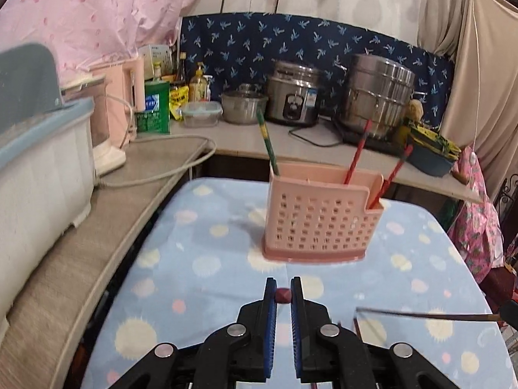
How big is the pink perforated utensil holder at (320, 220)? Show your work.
Actual span: about 16.0 cm
Opposite edges: (320, 262), (327, 165)
Apparent span = sqrt((327 - 320)^2 + (262 - 165)^2) = 97 px
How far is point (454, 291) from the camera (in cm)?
36.2
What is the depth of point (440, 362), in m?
0.249
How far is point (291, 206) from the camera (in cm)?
32.5
